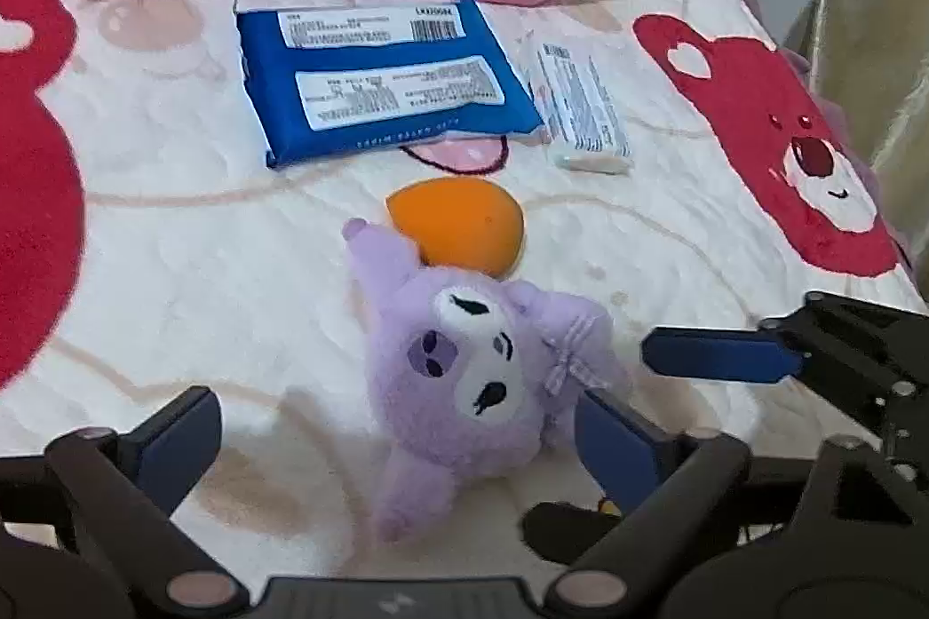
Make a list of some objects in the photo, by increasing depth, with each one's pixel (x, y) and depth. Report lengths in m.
- purple plush toy: [470, 373]; 0.207 m
- orange makeup sponge: [470, 223]; 0.246 m
- blue wet wipes pack: [320, 83]; 0.275 m
- white small packet: [571, 94]; 0.320 m

